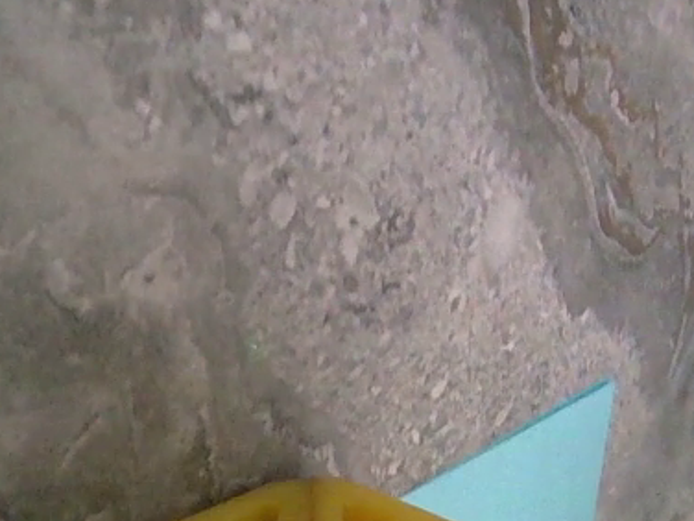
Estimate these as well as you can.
distance camera the paper at x=536, y=483
Give it in cm. Number only.

14.6

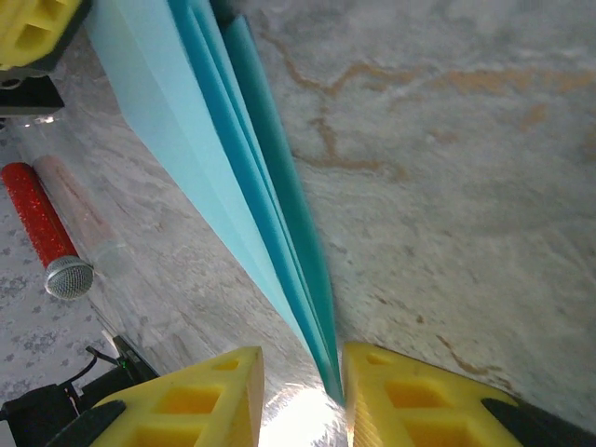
distance camera the paper plane at x=234, y=168
Give it in cm. Number only.

9.6

